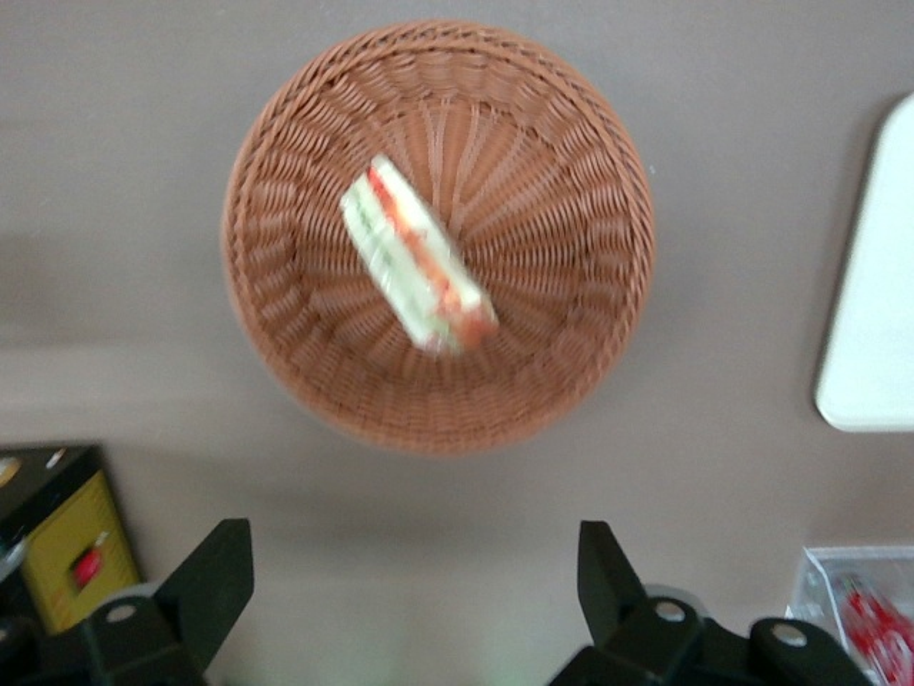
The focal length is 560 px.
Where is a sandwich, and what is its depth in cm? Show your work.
Location: (417, 257)
Edges: (376, 284), (447, 236)
Size in pixels = √((447 - 376)² + (284 - 236)²) = 86 px
Real size ≈ 5.2 cm
Depth = focal length · real size / size in pixels = 560 · 5.2 / 86 = 33.9 cm
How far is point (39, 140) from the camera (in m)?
0.402
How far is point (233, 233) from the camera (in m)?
0.372
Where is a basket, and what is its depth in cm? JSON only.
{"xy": [571, 329], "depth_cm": 42.6}
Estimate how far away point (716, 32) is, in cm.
37.6
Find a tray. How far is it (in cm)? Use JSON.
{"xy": [871, 316], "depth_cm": 44.2}
